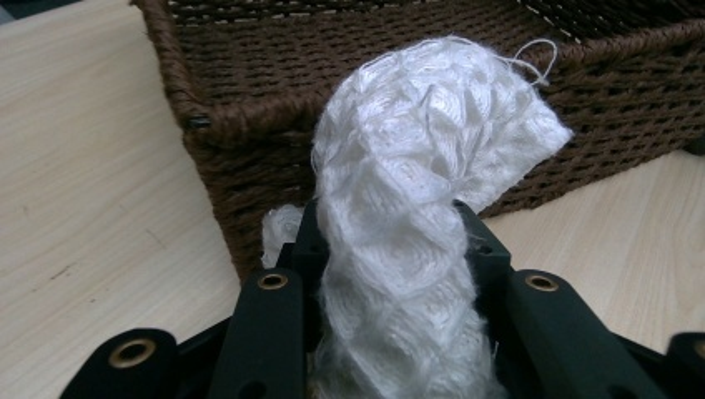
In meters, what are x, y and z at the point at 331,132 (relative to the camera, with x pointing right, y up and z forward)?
(-0.005, 0.016, 0.083)

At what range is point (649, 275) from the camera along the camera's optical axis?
22.3cm

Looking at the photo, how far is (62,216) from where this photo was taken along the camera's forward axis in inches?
8.13

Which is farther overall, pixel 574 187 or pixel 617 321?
pixel 574 187

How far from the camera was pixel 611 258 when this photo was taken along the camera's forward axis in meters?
0.228

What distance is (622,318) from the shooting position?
0.205m

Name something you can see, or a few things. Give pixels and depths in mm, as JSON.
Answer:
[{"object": "cloth", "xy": [416, 192], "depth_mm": 70}]

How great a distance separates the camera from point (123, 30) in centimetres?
31.6

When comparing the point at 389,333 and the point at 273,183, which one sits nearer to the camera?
the point at 389,333

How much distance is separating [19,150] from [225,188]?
0.208 m

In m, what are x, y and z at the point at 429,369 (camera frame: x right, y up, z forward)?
(0.013, -0.030, 0.063)

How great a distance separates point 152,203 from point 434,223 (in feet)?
0.665

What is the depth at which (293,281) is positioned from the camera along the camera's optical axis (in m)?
0.071

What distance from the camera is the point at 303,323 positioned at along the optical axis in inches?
2.43

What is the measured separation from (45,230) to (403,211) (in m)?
0.225

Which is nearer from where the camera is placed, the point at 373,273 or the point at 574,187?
the point at 373,273

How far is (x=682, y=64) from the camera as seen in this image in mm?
182

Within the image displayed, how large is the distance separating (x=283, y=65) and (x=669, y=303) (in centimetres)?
31.5
